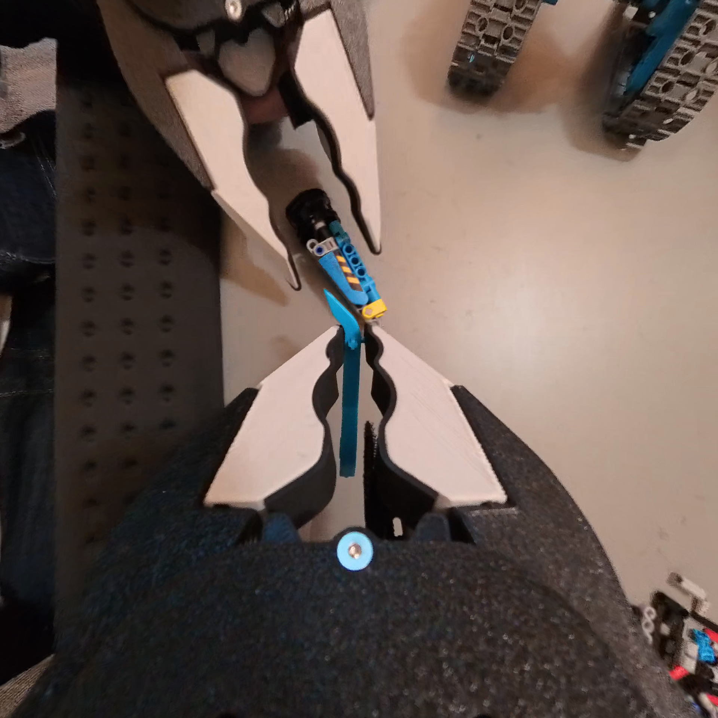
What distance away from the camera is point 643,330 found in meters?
0.211

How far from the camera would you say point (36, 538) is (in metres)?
0.266

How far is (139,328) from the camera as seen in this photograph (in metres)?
0.186

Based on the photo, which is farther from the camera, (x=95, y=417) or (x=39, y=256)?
(x=39, y=256)

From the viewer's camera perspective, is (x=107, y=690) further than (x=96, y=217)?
No

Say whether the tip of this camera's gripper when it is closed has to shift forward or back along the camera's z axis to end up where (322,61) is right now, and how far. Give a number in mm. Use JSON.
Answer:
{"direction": "back", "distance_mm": 21}

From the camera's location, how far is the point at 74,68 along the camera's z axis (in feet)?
0.644

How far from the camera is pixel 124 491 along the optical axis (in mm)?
179

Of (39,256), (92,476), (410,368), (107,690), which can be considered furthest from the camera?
(39,256)

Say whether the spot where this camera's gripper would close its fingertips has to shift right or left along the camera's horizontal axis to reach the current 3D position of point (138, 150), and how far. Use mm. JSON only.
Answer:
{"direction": "left", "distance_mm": 141}

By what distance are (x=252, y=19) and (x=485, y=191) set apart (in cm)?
16.5

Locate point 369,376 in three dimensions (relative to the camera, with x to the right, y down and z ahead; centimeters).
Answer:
(0.7, 1.2, 20.6)

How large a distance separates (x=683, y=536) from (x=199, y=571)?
297 millimetres

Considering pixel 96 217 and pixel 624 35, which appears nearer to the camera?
pixel 96 217

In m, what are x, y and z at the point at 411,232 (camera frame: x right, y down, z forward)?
(0.038, -0.090, 0.214)

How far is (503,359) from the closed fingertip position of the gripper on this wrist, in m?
0.116

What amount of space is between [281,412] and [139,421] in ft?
0.490

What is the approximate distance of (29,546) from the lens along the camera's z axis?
265 millimetres

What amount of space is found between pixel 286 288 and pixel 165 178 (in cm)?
10.1

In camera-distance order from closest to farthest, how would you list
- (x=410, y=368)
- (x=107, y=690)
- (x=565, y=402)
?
(x=107, y=690) → (x=410, y=368) → (x=565, y=402)

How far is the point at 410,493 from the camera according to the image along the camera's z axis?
67mm

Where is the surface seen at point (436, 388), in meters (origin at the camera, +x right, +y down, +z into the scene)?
(0.024, 0.009, 0.094)

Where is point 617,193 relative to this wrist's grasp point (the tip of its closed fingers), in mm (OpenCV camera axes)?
(188, -105, 65)

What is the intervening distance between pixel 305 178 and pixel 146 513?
0.222m

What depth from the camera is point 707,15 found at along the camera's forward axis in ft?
0.523

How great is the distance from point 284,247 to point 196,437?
118mm

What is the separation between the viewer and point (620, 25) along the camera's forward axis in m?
0.226
